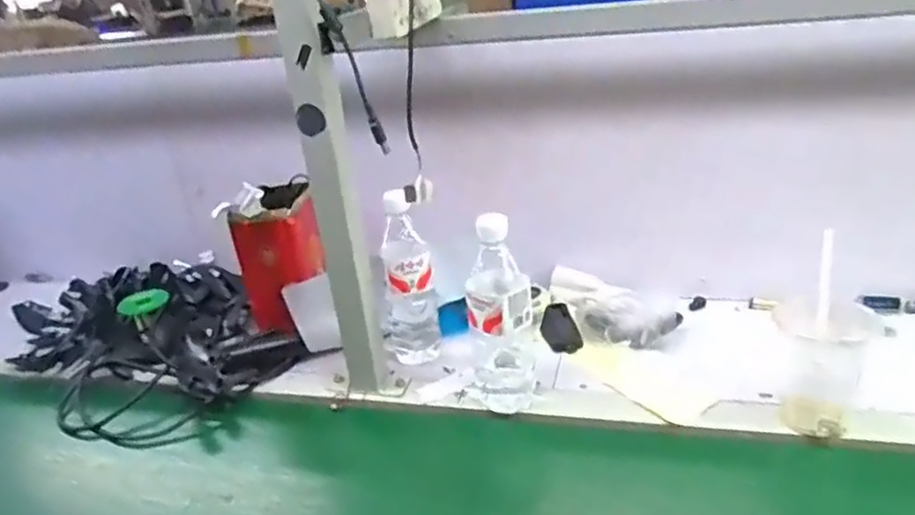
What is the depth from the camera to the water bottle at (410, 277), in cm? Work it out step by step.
Opposite edges: (401, 189), (417, 365)
True span across the view ~ 22.3 cm
Apparent span = sqrt((417 - 401)**2 + (365 - 189)**2) = 177 px
Focal length ~ 700 px
Distance from the camera = focal length * true span / apparent span = 700 * 22.3 / 177 = 88.2 cm
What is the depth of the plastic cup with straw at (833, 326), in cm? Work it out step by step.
Opposite edges: (829, 228), (816, 438)
True span across the view ~ 21.1 cm
Apparent span = sqrt((829 - 816)**2 + (438 - 228)**2) = 210 px
Distance from the camera = focal length * true span / apparent span = 700 * 21.1 / 210 = 70.3 cm
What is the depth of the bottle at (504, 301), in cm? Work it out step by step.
Opposite edges: (494, 212), (504, 414)
True span across the view ~ 22.3 cm
Apparent span = sqrt((504 - 494)**2 + (414 - 212)**2) = 202 px
Distance from the camera = focal length * true span / apparent span = 700 * 22.3 / 202 = 77.3 cm
